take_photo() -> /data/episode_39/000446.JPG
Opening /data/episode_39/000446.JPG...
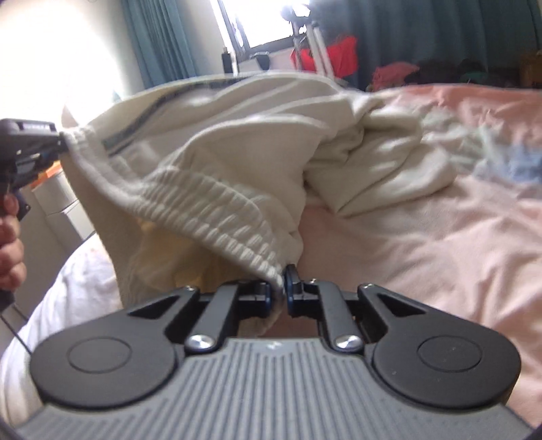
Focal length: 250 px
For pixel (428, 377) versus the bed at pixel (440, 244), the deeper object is the bed at pixel (440, 244).
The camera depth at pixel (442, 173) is 0.240 m.
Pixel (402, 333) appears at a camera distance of 0.056 m.
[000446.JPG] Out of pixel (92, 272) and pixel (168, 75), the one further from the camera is pixel (168, 75).
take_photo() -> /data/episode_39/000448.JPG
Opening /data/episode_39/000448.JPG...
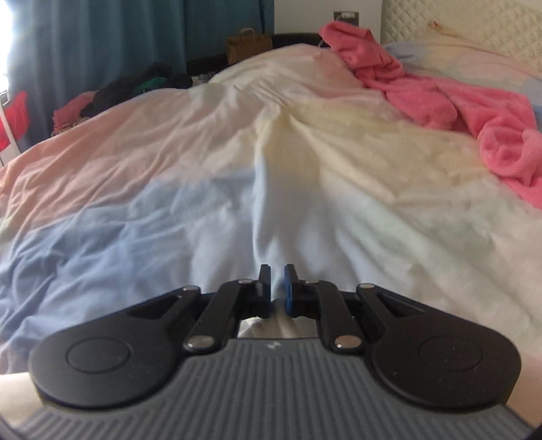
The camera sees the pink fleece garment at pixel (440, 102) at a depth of 0.369 m.
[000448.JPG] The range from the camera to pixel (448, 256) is 0.182 m.
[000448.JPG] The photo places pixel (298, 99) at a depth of 0.450 m.
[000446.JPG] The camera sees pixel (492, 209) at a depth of 0.185 m.
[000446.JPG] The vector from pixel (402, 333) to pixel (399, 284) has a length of 0.133 m.
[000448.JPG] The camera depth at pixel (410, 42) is 0.633 m.
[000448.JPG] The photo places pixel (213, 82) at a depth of 0.519 m.
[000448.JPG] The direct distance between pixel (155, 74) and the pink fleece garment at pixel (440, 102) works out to 1.251 m.
